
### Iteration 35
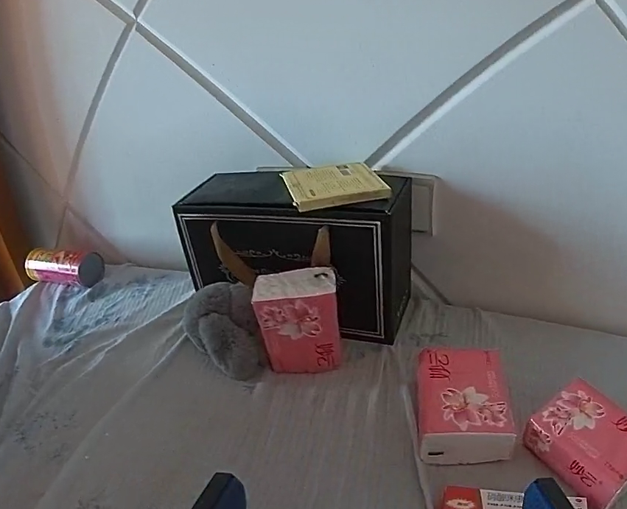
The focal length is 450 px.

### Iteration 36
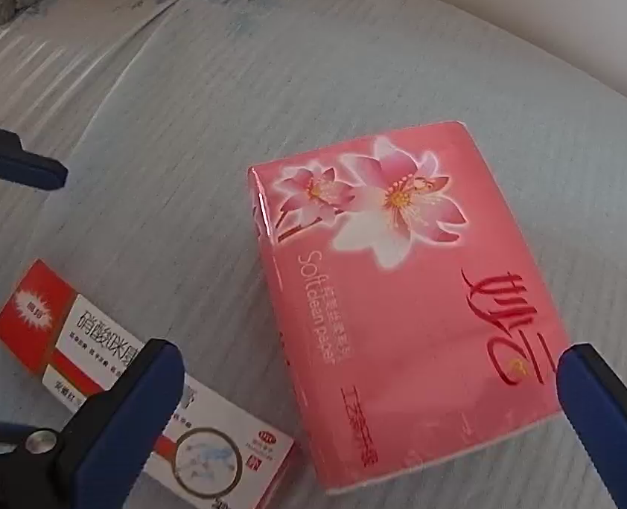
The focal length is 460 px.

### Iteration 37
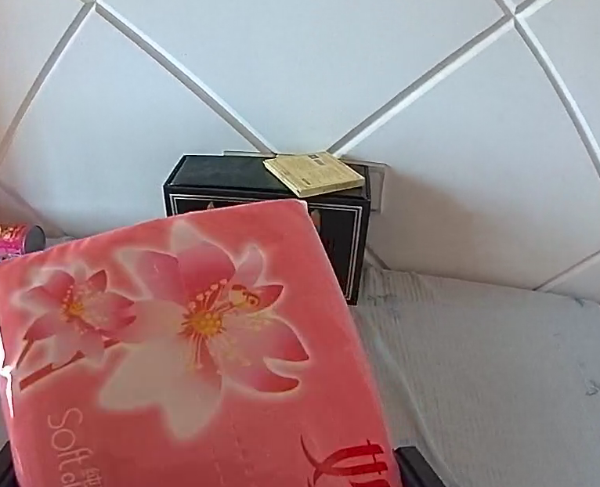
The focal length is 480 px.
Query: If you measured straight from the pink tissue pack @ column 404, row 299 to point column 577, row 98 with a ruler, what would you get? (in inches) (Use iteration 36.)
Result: 8.3 in
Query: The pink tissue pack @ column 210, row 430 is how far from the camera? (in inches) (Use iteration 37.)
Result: 3.4 in
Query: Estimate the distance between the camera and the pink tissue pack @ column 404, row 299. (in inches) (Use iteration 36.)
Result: 5.3 in
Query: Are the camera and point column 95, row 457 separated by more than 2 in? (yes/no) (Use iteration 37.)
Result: yes
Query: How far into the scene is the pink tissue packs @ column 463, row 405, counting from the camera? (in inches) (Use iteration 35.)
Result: 15.2 in
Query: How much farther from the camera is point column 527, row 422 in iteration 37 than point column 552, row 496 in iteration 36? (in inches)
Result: 15.9 in
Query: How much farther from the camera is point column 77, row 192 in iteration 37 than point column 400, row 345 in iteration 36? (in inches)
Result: 26.8 in
